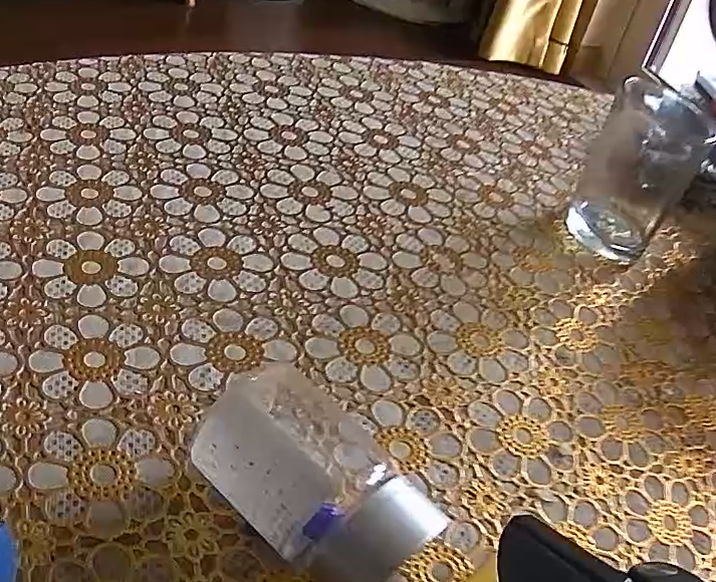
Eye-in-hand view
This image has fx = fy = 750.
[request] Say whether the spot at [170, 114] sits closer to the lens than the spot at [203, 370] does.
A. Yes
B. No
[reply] B. No
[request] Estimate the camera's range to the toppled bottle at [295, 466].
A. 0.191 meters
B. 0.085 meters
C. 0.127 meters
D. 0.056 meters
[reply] A. 0.191 meters
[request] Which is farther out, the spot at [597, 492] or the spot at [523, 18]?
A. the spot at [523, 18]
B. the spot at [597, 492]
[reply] A. the spot at [523, 18]
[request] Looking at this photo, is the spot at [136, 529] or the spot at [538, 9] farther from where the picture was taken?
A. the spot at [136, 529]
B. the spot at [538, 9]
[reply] B. the spot at [538, 9]
